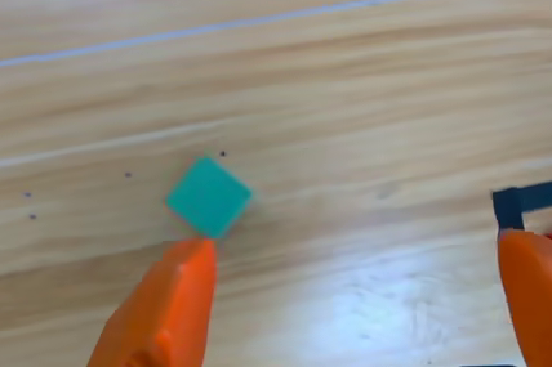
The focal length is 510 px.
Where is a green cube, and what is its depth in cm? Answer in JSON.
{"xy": [208, 200], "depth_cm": 32.2}
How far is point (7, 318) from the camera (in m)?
0.35
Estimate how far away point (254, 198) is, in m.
0.36
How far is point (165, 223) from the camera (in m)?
0.36
